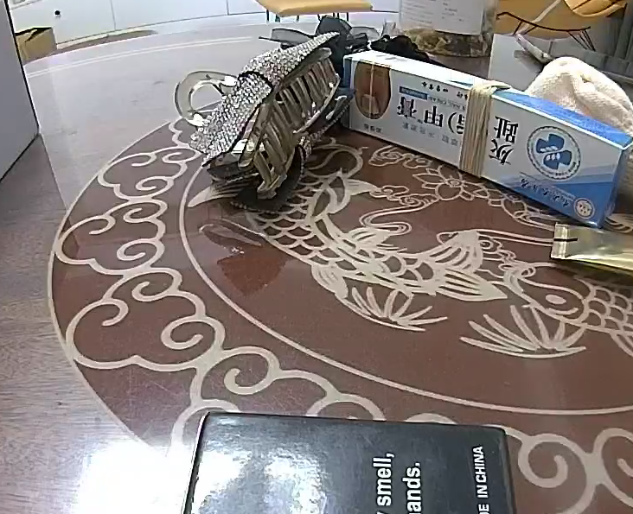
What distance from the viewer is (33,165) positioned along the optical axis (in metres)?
0.279

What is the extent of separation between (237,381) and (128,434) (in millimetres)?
35

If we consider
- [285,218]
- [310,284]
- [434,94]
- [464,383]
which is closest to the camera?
[464,383]

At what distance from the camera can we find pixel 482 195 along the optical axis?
232 mm

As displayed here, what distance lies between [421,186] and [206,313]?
116 mm

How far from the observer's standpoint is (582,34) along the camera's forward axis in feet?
5.950

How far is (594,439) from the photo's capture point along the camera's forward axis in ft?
0.428

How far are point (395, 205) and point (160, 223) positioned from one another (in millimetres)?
97

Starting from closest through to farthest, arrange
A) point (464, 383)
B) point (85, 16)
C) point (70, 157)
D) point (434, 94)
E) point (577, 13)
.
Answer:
1. point (464, 383)
2. point (434, 94)
3. point (70, 157)
4. point (577, 13)
5. point (85, 16)

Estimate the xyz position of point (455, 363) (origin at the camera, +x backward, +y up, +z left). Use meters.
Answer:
(-0.153, -0.031, -0.041)

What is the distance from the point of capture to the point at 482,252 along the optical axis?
0.197 m

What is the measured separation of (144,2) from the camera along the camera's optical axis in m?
2.545

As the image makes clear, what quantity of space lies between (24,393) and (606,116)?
25.5 centimetres

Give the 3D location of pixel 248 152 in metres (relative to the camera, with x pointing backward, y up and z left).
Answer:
(-0.201, 0.041, 0.025)

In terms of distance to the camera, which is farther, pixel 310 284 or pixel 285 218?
pixel 285 218

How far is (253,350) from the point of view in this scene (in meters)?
0.157

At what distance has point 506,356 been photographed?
0.155m

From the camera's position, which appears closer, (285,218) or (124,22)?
(285,218)

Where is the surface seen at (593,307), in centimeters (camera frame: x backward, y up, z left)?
(-17.4, -1.3, -10.0)

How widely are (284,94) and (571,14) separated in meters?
1.912

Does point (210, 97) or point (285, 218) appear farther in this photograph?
point (210, 97)

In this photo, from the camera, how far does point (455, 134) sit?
0.240 m
